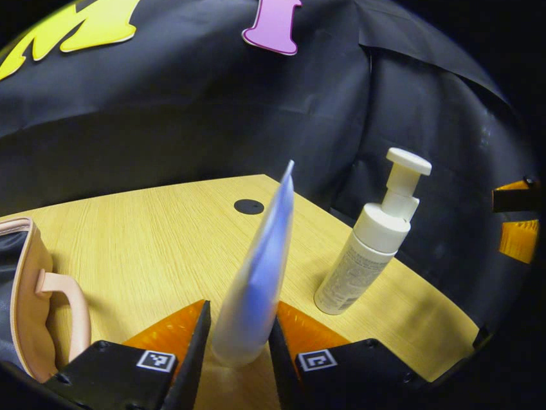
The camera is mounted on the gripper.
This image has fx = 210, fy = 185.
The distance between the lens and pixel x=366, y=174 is 56 cm.
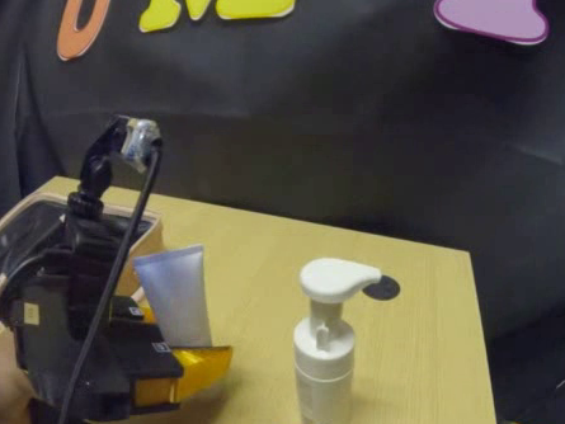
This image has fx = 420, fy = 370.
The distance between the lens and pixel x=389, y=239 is 70 cm.
